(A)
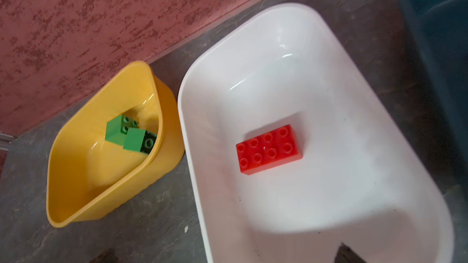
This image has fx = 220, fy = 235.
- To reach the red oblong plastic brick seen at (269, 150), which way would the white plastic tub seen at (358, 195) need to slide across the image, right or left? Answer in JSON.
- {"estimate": "left"}
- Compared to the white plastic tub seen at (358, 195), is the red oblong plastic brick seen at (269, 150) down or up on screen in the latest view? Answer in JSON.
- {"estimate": "up"}
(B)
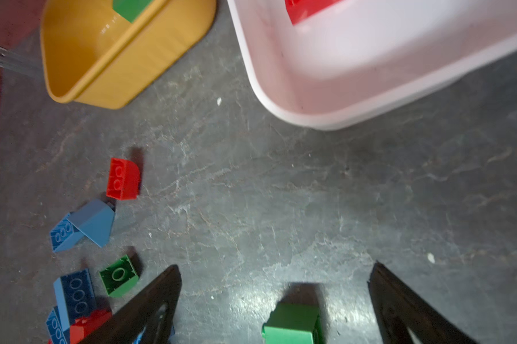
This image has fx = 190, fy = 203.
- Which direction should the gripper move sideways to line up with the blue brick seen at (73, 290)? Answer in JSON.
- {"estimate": "left"}
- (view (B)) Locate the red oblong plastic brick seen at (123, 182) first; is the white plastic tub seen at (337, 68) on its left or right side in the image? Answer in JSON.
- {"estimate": "right"}
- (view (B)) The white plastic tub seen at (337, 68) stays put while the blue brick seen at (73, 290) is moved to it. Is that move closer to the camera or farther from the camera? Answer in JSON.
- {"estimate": "closer"}
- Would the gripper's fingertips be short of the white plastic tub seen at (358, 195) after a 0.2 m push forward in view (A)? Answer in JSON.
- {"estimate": false}
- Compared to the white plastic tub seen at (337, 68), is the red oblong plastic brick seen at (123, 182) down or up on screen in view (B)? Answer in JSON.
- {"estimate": "down"}
